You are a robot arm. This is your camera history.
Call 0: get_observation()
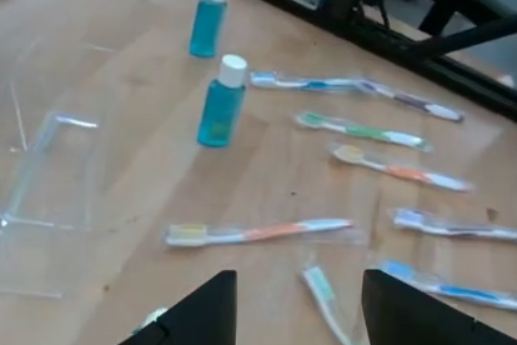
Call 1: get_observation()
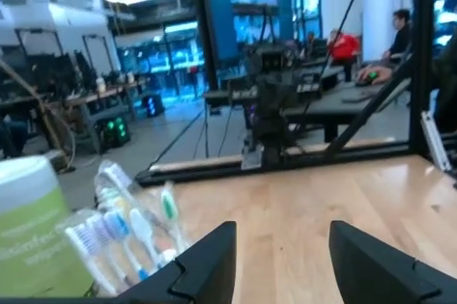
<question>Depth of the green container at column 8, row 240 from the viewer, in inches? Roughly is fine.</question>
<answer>13 inches.</answer>
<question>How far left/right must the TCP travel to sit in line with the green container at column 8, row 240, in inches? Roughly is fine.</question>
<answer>10 inches left.</answer>
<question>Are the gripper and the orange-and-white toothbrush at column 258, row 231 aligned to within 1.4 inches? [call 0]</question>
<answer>No.</answer>
